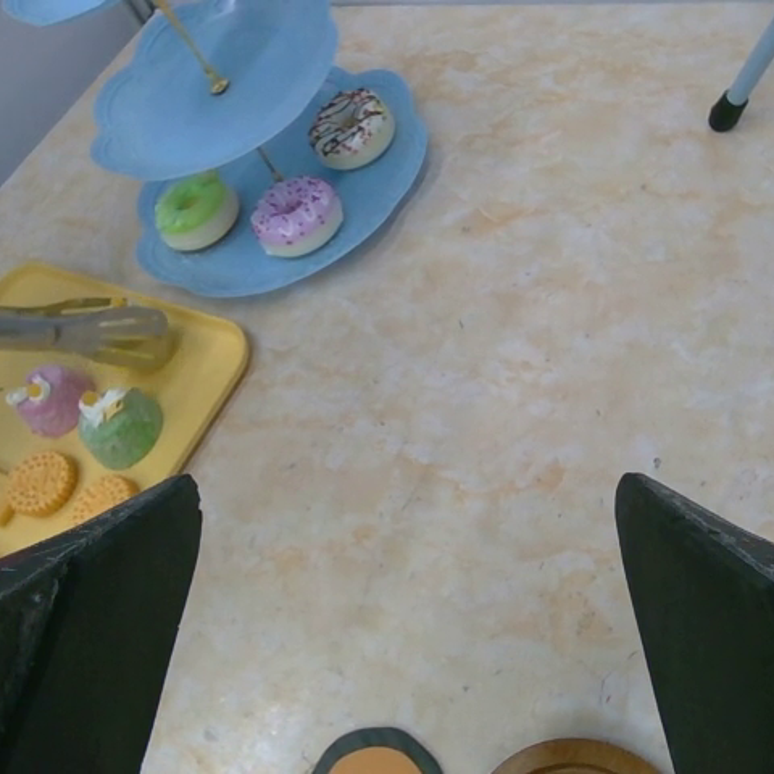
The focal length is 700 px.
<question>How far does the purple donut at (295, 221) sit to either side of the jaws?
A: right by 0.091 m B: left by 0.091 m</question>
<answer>B: left by 0.091 m</answer>
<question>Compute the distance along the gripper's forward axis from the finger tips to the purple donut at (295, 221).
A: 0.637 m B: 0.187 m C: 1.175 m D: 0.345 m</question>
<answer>D: 0.345 m</answer>
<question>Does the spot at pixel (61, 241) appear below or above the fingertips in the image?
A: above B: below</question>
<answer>A: above</answer>
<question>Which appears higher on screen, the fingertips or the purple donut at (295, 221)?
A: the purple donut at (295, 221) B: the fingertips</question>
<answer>A: the purple donut at (295, 221)</answer>
